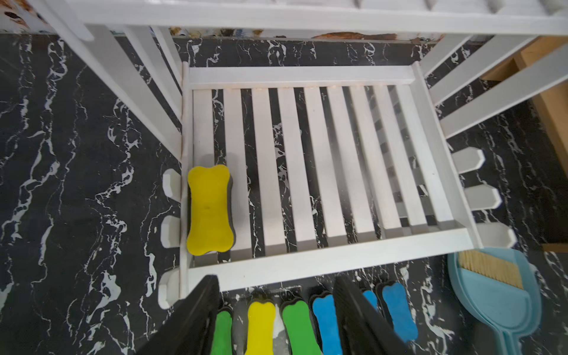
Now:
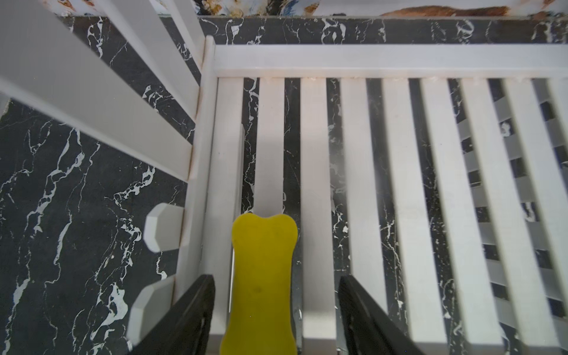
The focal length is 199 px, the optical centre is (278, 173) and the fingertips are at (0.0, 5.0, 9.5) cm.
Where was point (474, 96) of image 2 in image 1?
[357, 96]
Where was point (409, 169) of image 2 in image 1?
[322, 143]
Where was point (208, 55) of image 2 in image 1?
[185, 74]
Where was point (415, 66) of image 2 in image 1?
[322, 80]
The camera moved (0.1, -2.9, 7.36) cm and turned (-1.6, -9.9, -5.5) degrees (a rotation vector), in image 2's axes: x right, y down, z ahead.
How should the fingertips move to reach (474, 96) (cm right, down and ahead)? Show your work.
In image 1: (357, 96)
Lens distortion: small
With the camera's turn undone = (357, 96) rotated by (1.6, 9.9, 5.5) degrees = (410, 92)
Disparity in x = 410 - 474 = -64 px
Pixels from centre = 410 - 278 = 132 px
Depth = (focal length * move right - pixels from centre * move ahead) / disparity = (199 * 0.1 - 132 * 7.36) / (-64) = (19.9 - 971.52) / (-64) = -951.62 / (-64) = 14.9 cm
Right of the camera: about 14.8 cm
Down from the camera: about -5.4 cm
Offset = (right, down, depth) - fingertips = (14.8, -5.4, 14.9) - (0.0, 5.0, 9.5) = (14.8, -10.4, 5.4) cm
Between the fingers? no
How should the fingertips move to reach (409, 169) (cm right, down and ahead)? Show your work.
In image 1: (322, 143)
Lens distortion: small
With the camera's turn undone = (322, 143) rotated by (1.6, 9.9, 5.5) degrees = (363, 142)
Disparity in x = 363 - 409 = -46 px
Pixels from centre = 363 - 278 = 85 px
Depth = (focal length * move right - pixels from centre * move ahead) / disparity = (199 * 0.1 - 85 * 7.36) / (-46) = (19.9 - 625.6) / (-46) = -605.7 / (-46) = 13.2 cm
Right of the camera = (x - centre x) * depth / focal length = (409 - 278) * 13.2 / 199 = 8.7 cm
Down from the camera = (y - centre y) * depth / focal length = (169 - 173) * 13.2 / 199 = -0.3 cm
Offset = (right, down, depth) - fingertips = (8.7, -0.3, 13.2) - (0.0, 5.0, 9.5) = (8.7, -5.3, 3.7) cm
Between the fingers? no
